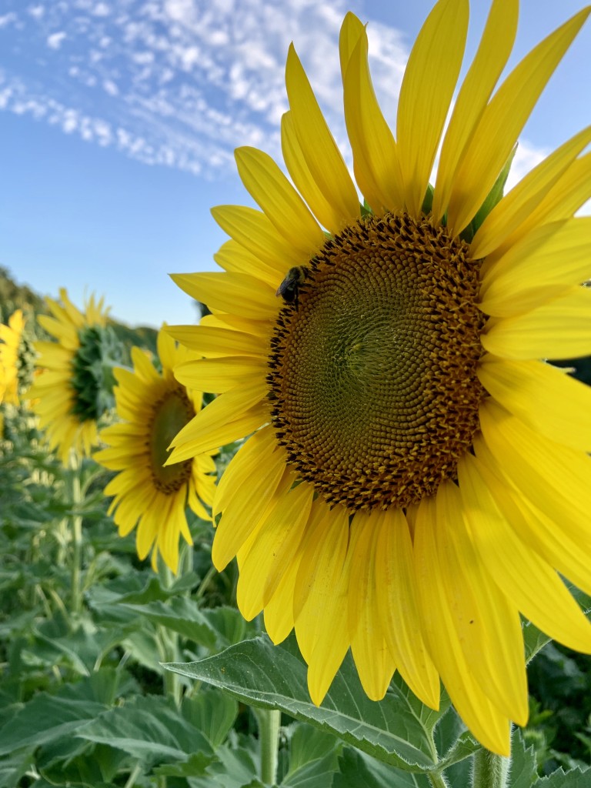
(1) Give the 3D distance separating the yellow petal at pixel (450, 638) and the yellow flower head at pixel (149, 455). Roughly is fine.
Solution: roughly 53 cm
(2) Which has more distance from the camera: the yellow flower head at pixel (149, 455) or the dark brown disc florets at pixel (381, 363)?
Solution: the yellow flower head
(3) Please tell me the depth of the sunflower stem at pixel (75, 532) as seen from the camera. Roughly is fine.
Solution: That's 128 cm.
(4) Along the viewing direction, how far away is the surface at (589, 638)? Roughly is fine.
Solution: Roughly 34 cm.
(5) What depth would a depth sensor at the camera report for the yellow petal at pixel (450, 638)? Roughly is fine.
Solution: Approximately 38 cm.
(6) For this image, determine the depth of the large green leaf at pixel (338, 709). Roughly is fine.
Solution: It's 43 cm away.
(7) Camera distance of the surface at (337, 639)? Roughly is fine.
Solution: Roughly 43 cm from the viewpoint.
